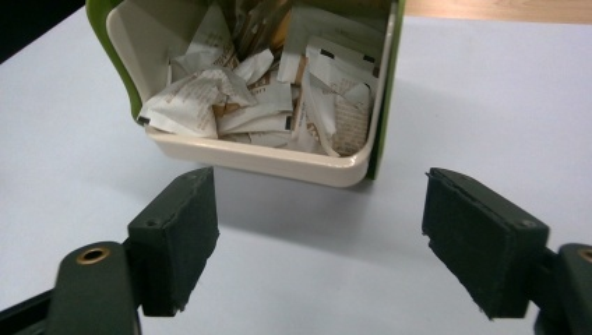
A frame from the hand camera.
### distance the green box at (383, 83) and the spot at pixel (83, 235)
0.224 m

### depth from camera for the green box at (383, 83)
0.124 m

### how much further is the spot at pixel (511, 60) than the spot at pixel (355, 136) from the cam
0.105 m

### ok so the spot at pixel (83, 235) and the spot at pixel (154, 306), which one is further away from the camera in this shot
the spot at pixel (83, 235)

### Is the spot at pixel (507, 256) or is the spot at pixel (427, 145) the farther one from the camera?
the spot at pixel (427, 145)

